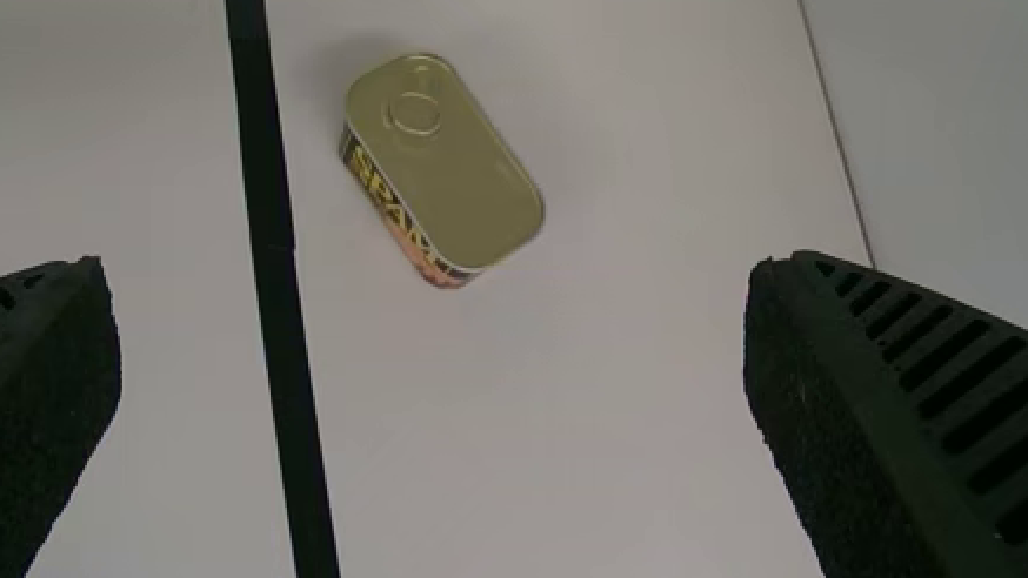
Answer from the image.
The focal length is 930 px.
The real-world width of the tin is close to 6.3 centimetres.
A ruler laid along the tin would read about 10.1 centimetres.
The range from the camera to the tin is 40.1 centimetres.
